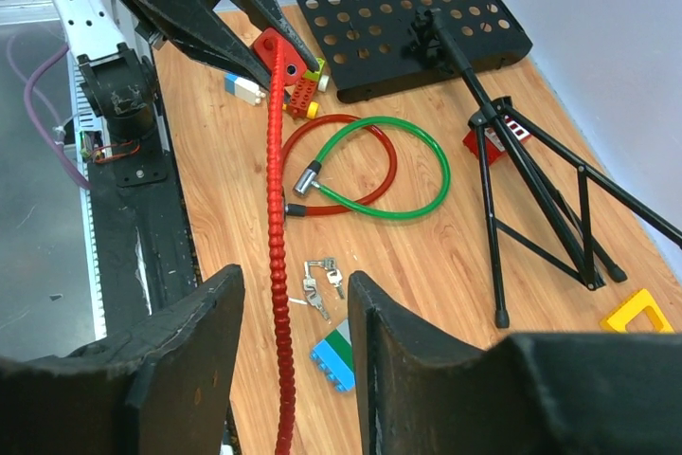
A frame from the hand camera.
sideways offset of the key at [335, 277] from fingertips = 4.0 cm to the right
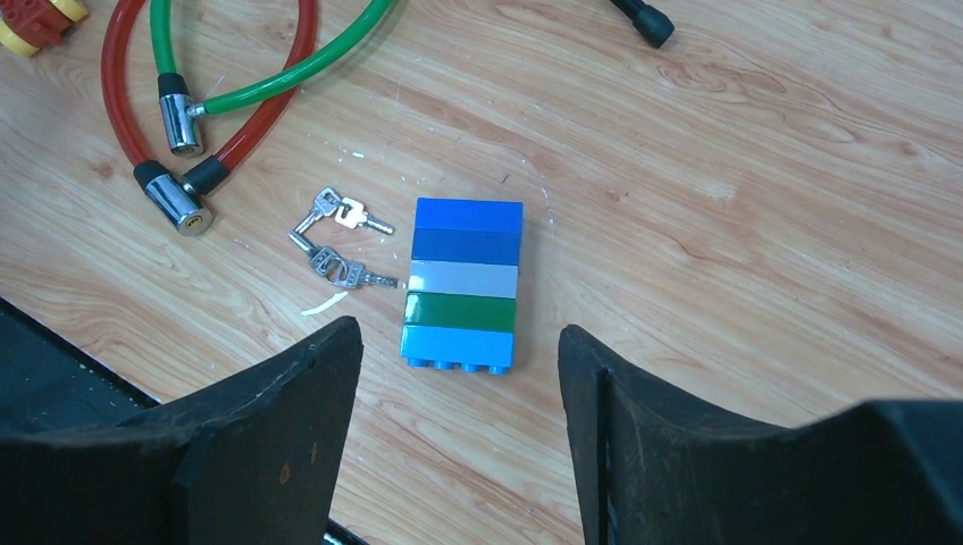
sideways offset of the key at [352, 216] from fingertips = 7.9 cm to the left
